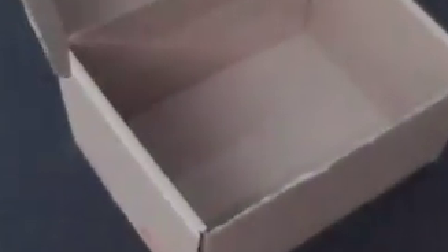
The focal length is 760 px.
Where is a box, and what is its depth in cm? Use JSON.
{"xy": [254, 82], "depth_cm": 45.8}
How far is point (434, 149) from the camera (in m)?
0.426
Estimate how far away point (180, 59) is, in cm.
42.5
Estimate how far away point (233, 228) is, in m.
0.324
